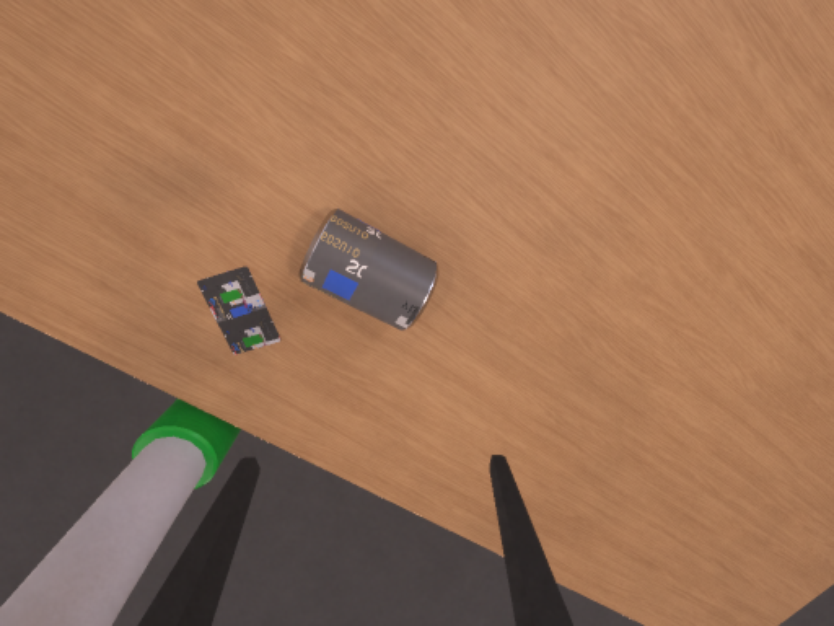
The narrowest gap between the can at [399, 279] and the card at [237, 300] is 0.063 meters.
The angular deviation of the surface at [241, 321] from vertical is 90 deg.
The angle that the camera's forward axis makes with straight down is 19 deg.
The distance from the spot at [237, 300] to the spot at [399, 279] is 0.183 meters.
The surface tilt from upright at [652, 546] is 90 deg.
